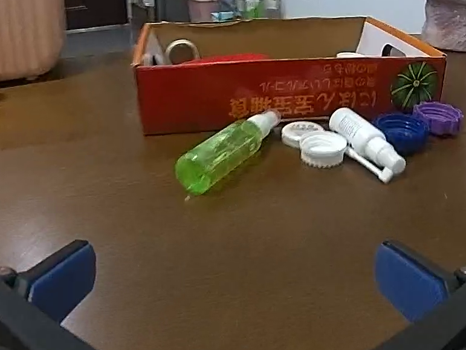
If the wrist turned the camera toward the blue lid at (402, 131), would it be turning left or right?
right
Always grabbing the rightmost remaining item in view, which of the small white spray bottle at (367, 144) or the tape roll gets picked second?
the tape roll
If the image were rotated 180 degrees in its own plane, which side of the blue lid at (402, 131) would the green spray bottle at (224, 152) be on, left or right?
right
To carry the tape roll over to the purple lid at (439, 116), should the arm head toward the left side of the frame?
no
Sweeping your eyes right to left across the picture, which one do you see second, the green spray bottle at (224, 152) or the purple lid at (439, 116)?
the green spray bottle
